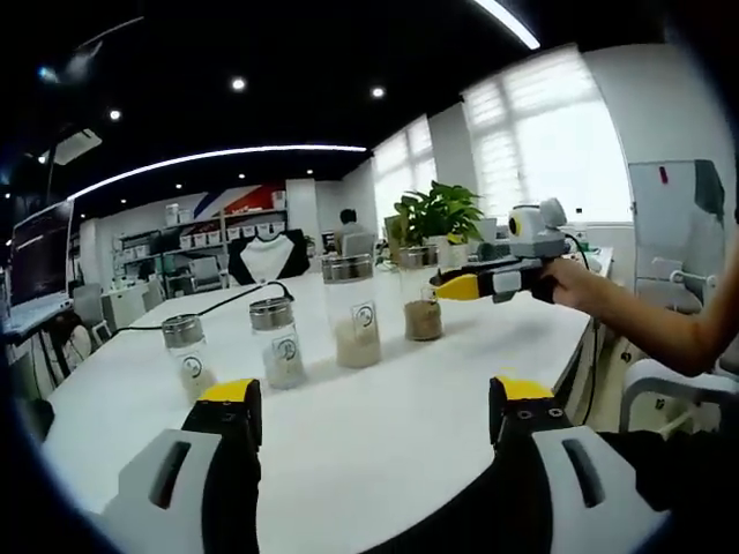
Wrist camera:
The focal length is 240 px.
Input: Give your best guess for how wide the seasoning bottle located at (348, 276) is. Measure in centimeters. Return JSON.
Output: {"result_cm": 5.0}
